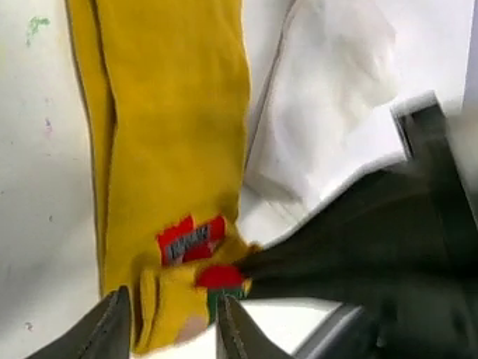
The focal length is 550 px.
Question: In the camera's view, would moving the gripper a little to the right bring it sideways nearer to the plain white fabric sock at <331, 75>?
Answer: Yes

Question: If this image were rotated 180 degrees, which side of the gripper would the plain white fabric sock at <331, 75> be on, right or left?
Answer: Left

